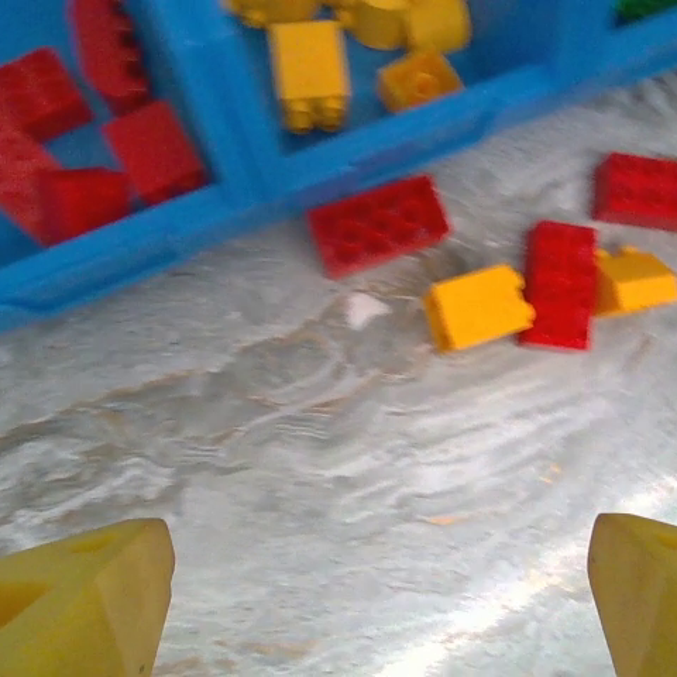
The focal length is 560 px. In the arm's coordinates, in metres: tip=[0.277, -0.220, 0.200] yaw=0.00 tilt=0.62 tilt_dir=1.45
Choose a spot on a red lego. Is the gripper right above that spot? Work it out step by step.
Red lego: pixel (672, 196)
Spot straight below the gripper: (347, 470)
Error right in the image ~ 0.167 m
Error up in the image ~ 0.140 m
Image right, in the arm's axes = (cos(yaw), sin(yaw)) = (cos(0.00), sin(0.00)) = (1.000, 0.000)
Image up, in the arm's axes = (-sin(yaw), cos(yaw)) = (0.000, 1.000)
Move = error right * image right + error up * image up = 0.167 * (1.000, 0.000) + 0.140 * (0.000, 1.000) = (0.167, 0.140) m
Target = tip + move = (0.277, -0.220) + (0.167, 0.140) = (0.444, -0.080) m
Distance to move = sqrt(0.167**2 + 0.140**2) = 0.218 m
Lined up (within 0.02 m)? 0.218 >= 0.02, so no
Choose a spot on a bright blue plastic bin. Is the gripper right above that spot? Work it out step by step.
Bright blue plastic bin: pixel (540, 55)
Spot straight below the gripper: (347, 470)
Error right in the image ~ 0.084 m
Error up in the image ~ 0.188 m
Image right, in the arm's axes = (cos(yaw), sin(yaw)) = (cos(0.00), sin(0.00)) = (1.000, 0.000)
Image up, in the arm's axes = (-sin(yaw), cos(yaw)) = (0.000, 1.000)
Move = error right * image right + error up * image up = 0.084 * (1.000, 0.000) + 0.188 * (0.000, 1.000) = (0.084, 0.188) m
Target = tip + move = (0.277, -0.220) + (0.084, 0.188) = (0.361, -0.032) m
Distance to move = sqrt(0.084**2 + 0.188**2) = 0.206 m
Lined up (within 0.02 m)? 0.206 >= 0.02, so no
